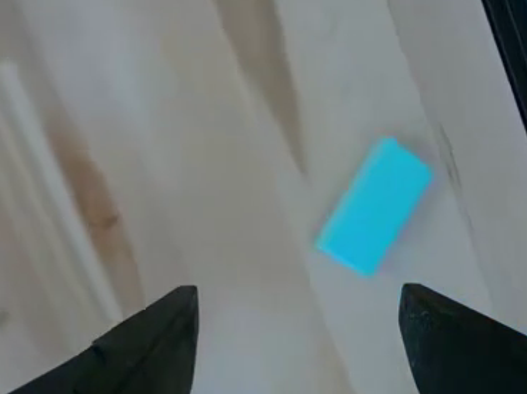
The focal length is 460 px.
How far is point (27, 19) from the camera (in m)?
0.20
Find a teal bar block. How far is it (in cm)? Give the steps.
Pixel: (374, 204)
Edges: (341, 263), (410, 150)
Size in the image = √((410 - 341)² + (263 - 150)²) = 132 px
Actual size ≈ 6.4 cm
Depth = focal length × actual size / size in the image = 460 × 6.4 / 132 = 22.3 cm
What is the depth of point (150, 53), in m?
0.21
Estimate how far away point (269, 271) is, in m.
0.23
